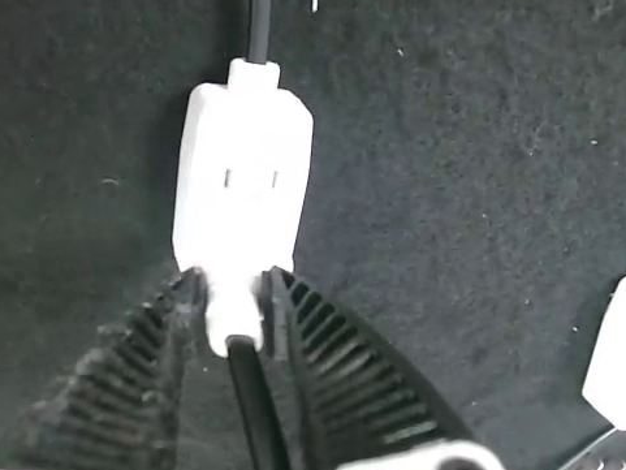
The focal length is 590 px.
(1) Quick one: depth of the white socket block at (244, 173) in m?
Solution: 0.143
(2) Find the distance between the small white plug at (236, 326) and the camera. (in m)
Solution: 0.125
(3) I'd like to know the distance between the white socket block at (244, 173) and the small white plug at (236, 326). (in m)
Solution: 0.039
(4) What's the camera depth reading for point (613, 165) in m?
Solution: 0.183
